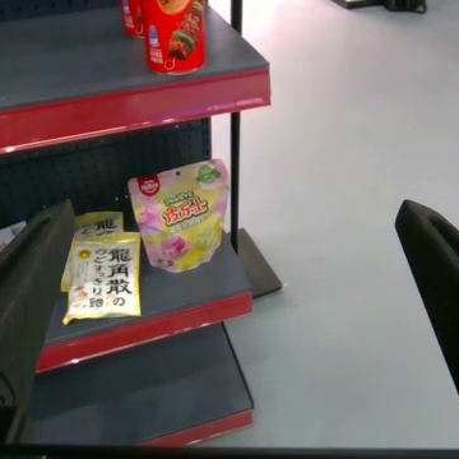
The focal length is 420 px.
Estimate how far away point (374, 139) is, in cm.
217.4
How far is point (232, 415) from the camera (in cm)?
104.9
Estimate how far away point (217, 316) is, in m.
0.789
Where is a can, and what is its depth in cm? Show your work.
Location: (165, 46)
Edge pixels: (147, 36), (204, 36)
Size in pixels = 204 − 147 = 57 px
Real size ≈ 6.1 cm
Distance = focal length × real size ÷ size in pixels = 420 × 6.1 ÷ 57 = 44.9 cm
